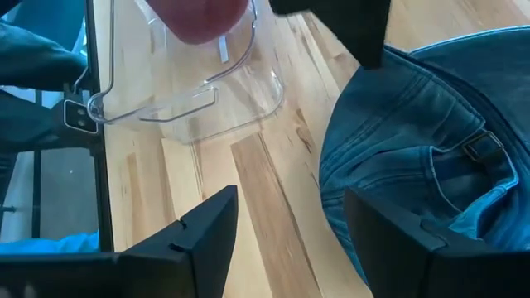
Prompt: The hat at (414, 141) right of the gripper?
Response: yep

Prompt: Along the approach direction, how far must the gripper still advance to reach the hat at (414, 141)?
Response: Still 11.1 centimeters.

